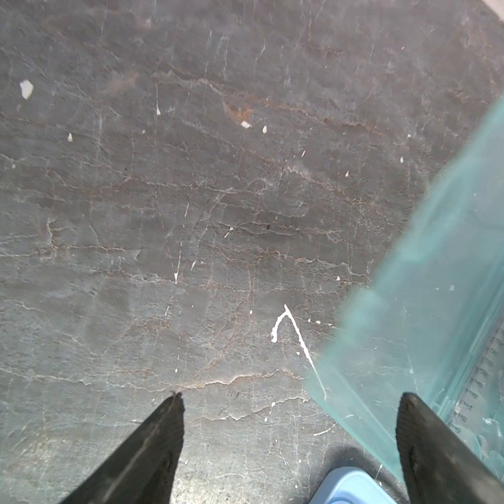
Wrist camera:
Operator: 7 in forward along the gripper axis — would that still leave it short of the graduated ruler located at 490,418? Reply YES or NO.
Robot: NO
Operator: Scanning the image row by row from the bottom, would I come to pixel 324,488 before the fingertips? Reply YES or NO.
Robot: YES
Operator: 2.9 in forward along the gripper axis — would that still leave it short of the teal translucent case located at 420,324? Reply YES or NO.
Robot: YES
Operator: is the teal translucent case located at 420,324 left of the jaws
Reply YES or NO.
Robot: NO
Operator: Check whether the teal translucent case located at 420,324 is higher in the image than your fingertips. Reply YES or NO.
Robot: YES
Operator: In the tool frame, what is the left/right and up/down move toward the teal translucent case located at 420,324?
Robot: right 4.3 in and down 2.8 in
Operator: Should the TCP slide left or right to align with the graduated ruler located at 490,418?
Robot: right
